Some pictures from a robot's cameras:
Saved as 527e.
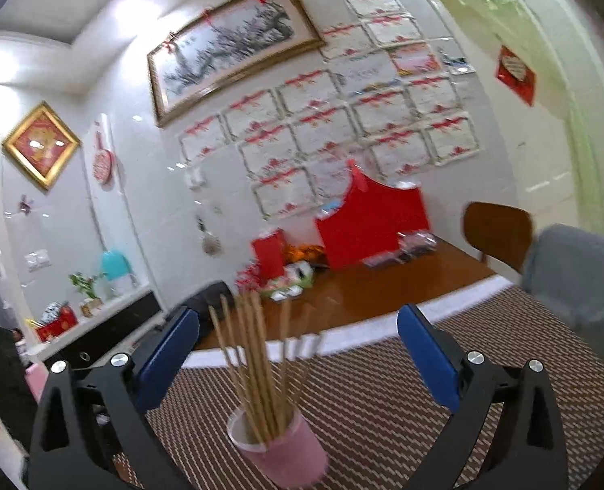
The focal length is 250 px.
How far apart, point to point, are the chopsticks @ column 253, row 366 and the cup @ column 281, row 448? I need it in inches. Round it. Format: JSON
{"value_in": 4}
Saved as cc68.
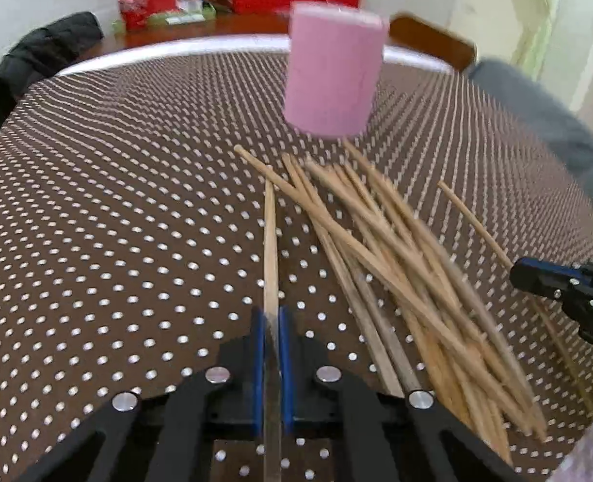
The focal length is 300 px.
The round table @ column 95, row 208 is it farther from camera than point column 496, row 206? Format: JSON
{"value": false}
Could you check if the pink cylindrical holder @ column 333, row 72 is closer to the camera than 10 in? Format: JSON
{"value": true}
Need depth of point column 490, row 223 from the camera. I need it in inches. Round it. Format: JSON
{"value_in": 9}
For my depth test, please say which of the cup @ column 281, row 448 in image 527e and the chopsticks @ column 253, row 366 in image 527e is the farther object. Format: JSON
{"value": "chopsticks"}
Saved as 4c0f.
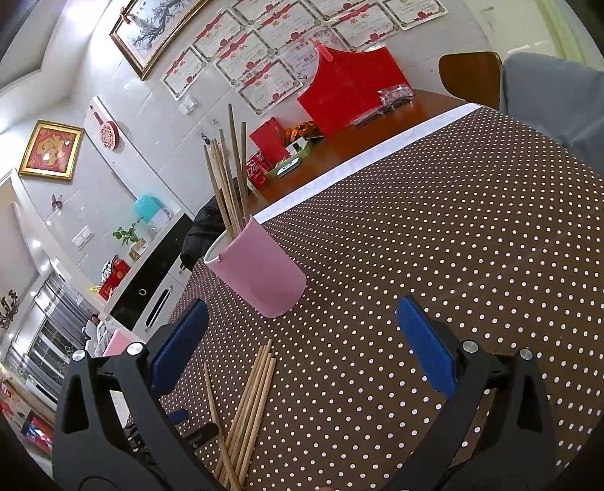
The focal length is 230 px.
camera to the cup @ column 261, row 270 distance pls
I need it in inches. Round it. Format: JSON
{"value_in": 10}
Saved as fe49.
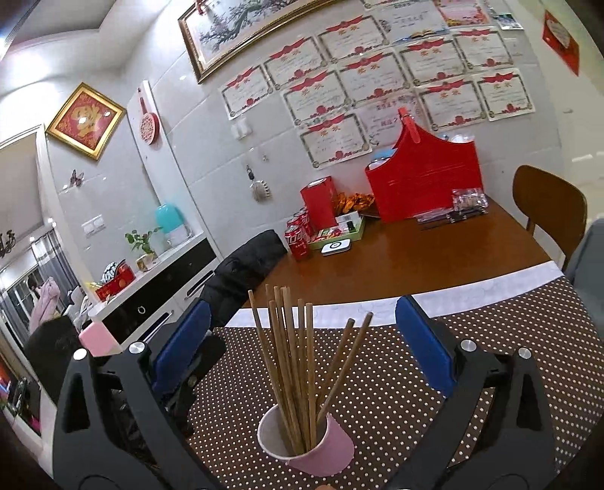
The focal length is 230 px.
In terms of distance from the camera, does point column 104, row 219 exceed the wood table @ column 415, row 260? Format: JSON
{"value": true}
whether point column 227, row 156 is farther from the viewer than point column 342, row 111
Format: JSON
{"value": true}
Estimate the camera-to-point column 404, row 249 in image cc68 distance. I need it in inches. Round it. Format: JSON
{"value_in": 7}
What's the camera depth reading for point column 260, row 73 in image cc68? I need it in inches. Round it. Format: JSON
{"value_in": 13}
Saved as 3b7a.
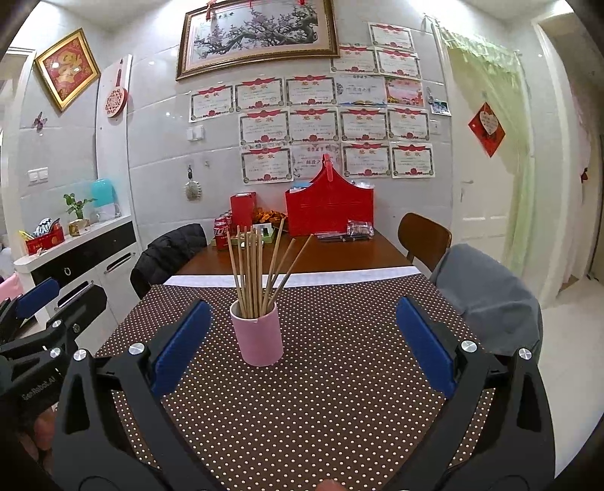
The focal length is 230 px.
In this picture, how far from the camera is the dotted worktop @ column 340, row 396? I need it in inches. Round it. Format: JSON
{"value_in": 12}
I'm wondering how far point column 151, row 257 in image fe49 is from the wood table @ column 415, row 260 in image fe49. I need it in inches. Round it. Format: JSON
{"value_in": 49}
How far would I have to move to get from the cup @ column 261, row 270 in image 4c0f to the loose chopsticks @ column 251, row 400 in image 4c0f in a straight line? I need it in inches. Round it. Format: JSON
{"value_in": 6}
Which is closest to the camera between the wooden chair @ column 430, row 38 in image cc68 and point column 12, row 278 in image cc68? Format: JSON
{"value": "point column 12, row 278 in image cc68"}
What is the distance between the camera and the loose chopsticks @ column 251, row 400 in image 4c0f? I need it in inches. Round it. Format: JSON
{"value_in": 8}
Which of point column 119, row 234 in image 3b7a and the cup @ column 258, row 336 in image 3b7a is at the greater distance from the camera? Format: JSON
{"value": "point column 119, row 234 in image 3b7a"}
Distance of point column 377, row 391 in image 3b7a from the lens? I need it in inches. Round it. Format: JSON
{"value_in": 11}
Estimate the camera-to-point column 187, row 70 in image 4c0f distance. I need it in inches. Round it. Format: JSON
{"value_in": 35}
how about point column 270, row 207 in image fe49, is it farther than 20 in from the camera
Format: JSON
{"value": true}
